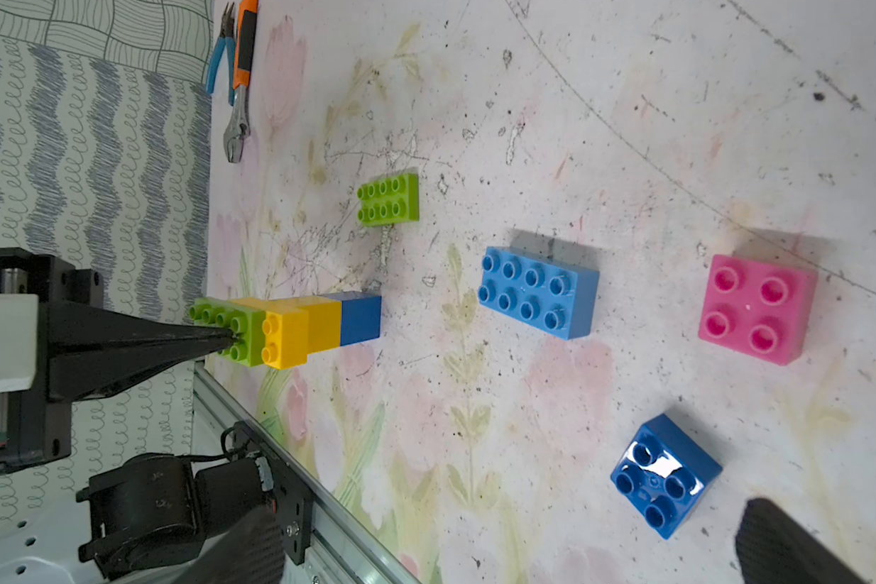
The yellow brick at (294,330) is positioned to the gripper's left.
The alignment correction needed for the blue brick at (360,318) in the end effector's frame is 11.1 centimeters to the left and 10.9 centimeters down.
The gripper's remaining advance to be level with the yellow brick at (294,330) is 19.1 centimeters.
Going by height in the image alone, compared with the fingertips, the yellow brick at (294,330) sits higher.
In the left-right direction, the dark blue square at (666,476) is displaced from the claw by 6.6 centimeters to the right.
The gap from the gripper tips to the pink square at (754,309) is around 12.4 centimeters.
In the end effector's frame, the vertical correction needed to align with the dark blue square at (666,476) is 7.5 centimeters down.
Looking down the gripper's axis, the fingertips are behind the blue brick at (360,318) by 24.0 centimeters.
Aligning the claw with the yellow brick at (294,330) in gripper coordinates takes 13.7 centimeters to the left and 8.6 centimeters down.
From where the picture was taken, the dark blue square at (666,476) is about 19.7 centimeters away.
